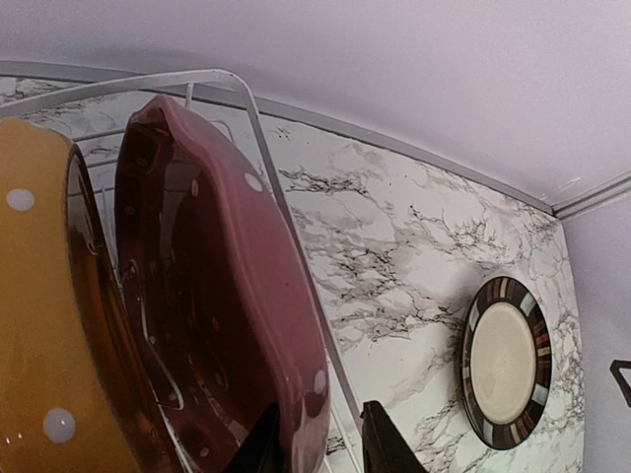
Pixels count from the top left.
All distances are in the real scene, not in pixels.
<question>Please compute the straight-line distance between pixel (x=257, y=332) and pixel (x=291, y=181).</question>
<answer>I get 0.262 m.</answer>
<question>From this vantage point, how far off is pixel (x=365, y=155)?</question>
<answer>0.371 m from the camera.</answer>
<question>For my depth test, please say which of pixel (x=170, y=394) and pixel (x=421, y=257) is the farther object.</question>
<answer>Pixel (x=421, y=257) is the more distant one.</answer>
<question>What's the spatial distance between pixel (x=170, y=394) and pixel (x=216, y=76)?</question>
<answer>About 0.202 m, straight-line.</answer>
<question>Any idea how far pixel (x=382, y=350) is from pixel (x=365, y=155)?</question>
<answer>Estimated: 0.214 m.</answer>
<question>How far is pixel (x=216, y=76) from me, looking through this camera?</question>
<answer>0.178 m.</answer>
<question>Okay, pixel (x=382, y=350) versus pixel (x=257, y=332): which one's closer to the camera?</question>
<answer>Pretty sure it's pixel (x=257, y=332).</answer>
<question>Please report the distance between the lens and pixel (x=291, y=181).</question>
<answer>The depth is 0.315 m.</answer>
